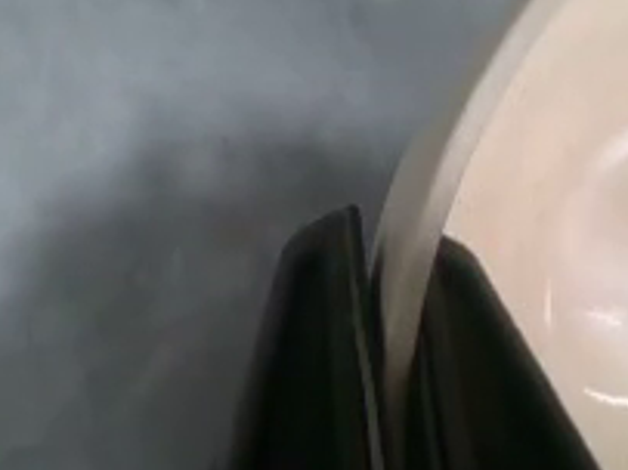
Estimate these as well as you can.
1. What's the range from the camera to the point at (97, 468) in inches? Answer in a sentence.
From the lens, the point at (97, 468) is about 26.0 inches away.
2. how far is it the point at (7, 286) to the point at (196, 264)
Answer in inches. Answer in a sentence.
The straight-line distance between the point at (7, 286) and the point at (196, 264) is 4.8 inches.
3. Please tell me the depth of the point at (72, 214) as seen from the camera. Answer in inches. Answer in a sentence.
The point at (72, 214) lies at roughly 25.6 inches from the camera.
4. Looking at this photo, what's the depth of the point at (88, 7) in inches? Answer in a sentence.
The distance from the camera to the point at (88, 7) is 25.3 inches.
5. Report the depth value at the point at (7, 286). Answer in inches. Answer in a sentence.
Relative to the camera, the point at (7, 286) sits at a depth of 25.5 inches.
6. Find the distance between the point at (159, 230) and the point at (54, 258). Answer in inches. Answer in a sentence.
The straight-line distance between the point at (159, 230) and the point at (54, 258) is 2.7 inches.
